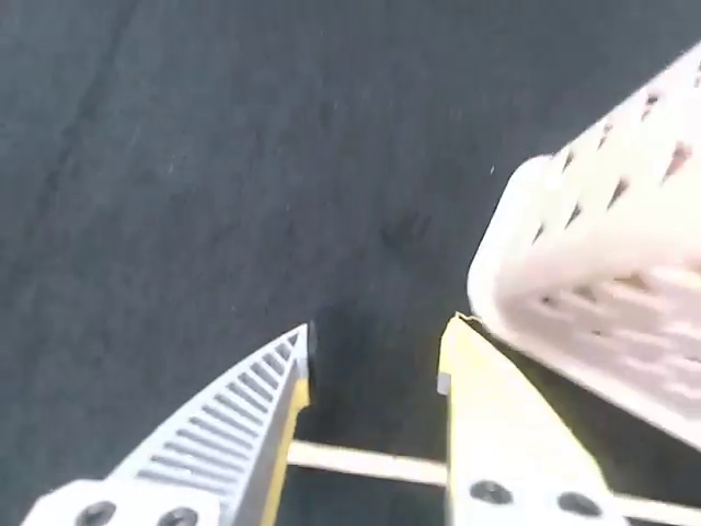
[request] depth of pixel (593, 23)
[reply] 20.4 cm
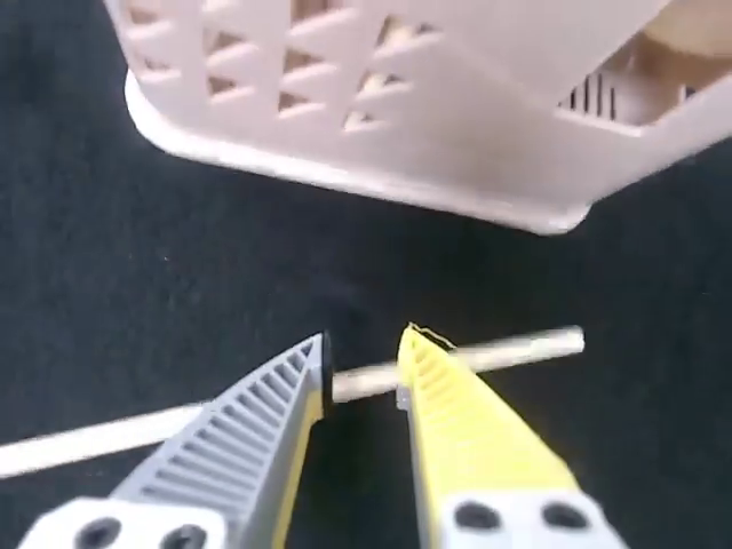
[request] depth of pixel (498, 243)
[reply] 16.2 cm
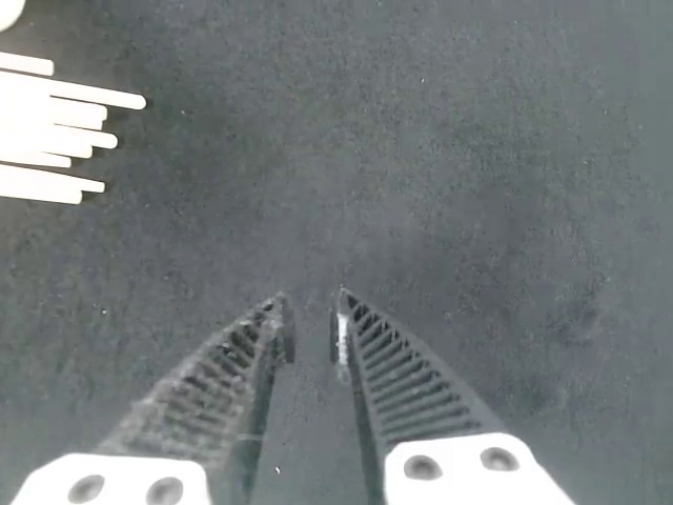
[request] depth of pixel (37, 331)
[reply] 17.9 cm
